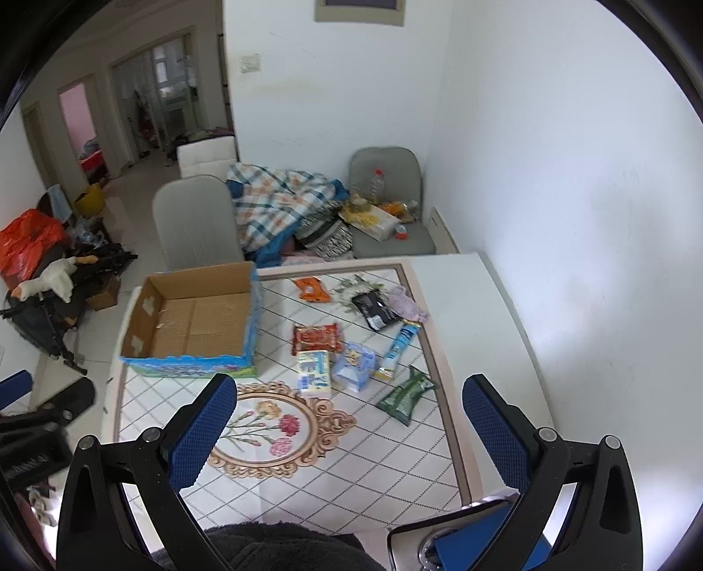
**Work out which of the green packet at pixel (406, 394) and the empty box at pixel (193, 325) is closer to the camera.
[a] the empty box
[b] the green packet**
[b] the green packet

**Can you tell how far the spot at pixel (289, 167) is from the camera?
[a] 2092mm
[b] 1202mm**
[b] 1202mm

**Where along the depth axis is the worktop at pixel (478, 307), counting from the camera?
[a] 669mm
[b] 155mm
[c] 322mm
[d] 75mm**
[a] 669mm

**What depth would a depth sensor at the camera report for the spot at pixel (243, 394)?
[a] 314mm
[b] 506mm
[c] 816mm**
[b] 506mm

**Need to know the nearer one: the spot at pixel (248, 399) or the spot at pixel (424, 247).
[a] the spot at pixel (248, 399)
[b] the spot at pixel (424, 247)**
[a] the spot at pixel (248, 399)

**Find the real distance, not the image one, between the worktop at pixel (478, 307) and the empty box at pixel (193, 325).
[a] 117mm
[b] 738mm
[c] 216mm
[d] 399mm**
[b] 738mm

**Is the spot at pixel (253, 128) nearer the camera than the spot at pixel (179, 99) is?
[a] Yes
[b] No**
[a] Yes

